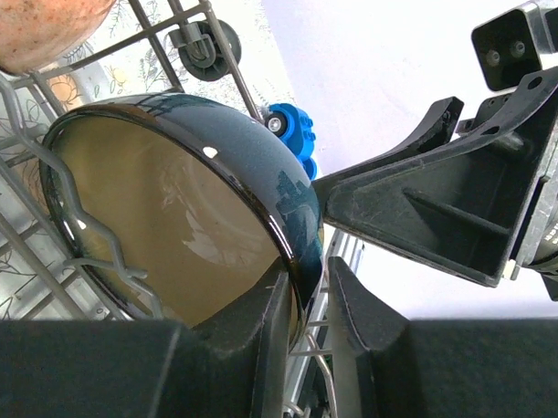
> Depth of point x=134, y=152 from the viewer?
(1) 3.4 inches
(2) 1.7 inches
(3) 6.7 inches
3
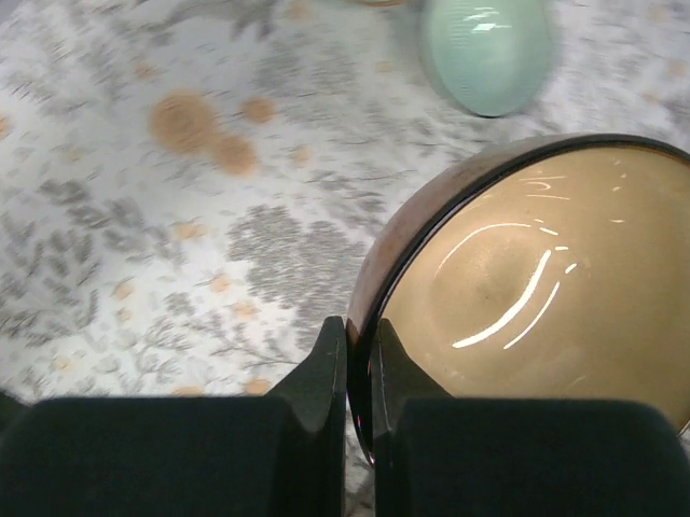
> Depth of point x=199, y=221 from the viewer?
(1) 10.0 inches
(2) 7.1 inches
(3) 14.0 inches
3
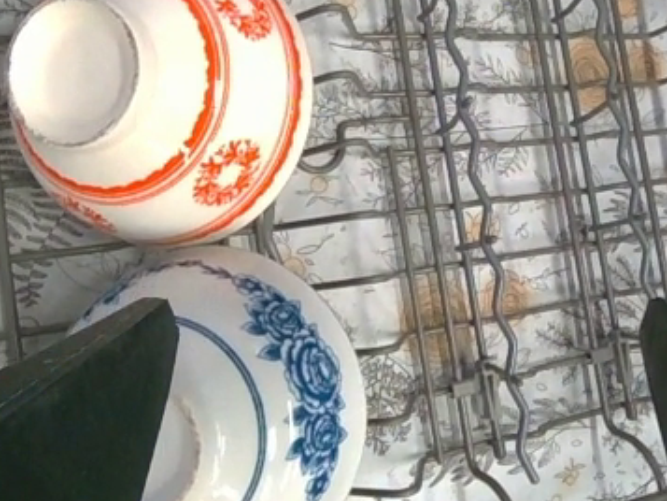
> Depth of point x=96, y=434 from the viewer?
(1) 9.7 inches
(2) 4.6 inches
2
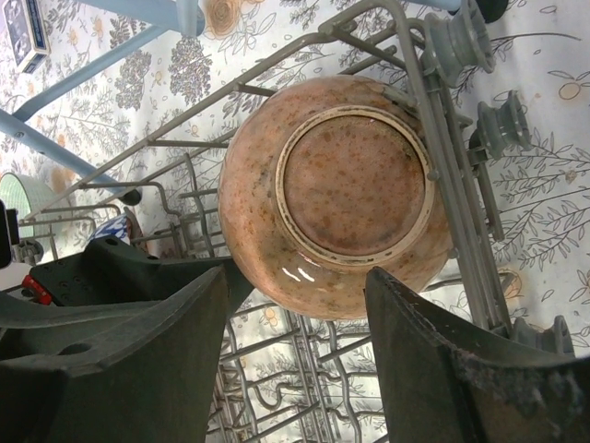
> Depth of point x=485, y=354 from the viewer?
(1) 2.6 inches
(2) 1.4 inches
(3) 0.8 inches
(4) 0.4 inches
1
